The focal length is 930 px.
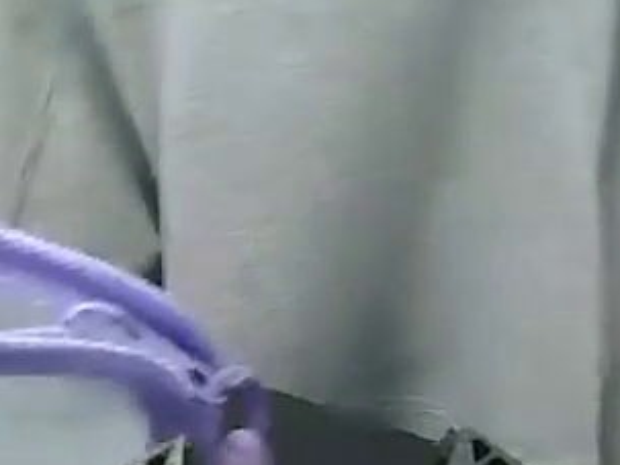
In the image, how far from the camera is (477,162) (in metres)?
0.66

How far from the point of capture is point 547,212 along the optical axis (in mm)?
640

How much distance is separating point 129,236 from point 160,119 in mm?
141

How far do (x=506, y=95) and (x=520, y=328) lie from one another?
0.548 ft

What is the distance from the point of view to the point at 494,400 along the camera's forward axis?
2.304 feet

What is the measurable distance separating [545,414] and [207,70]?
34.9 centimetres

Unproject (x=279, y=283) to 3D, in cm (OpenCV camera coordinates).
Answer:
(-2.3, 3.8, 68.0)

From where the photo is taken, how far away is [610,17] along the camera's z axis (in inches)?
23.69

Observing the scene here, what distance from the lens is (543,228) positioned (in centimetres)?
64.5

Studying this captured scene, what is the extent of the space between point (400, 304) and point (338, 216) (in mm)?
108

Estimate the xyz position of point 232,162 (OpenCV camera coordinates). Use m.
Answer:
(-0.054, -0.048, 0.646)

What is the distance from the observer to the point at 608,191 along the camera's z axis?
25.63 inches

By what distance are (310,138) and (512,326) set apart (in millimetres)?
202

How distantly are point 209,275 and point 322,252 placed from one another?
3.40 inches

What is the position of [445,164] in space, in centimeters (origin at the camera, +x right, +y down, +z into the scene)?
(9.6, -4.8, 66.7)

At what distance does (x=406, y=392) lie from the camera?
76.7 cm

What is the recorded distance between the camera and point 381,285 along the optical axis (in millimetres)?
721

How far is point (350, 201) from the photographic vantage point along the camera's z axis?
26.15 inches
